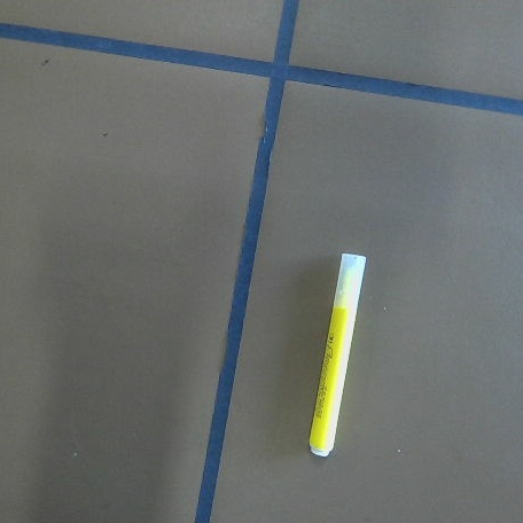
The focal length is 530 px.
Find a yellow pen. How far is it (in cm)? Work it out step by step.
Position in the image: (352, 263)
Opposite edges: (319, 455), (354, 254)
Span in pixels = sqrt((354 - 319)^2 + (455 - 254)^2) = 204 px
Actual span: about 13.3 cm
Distance from the camera = focal length * actual span / span in pixels = 530 * 13.3 / 204 = 34.6 cm
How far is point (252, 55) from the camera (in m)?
0.357
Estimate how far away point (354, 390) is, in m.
0.355
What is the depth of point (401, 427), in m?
0.354
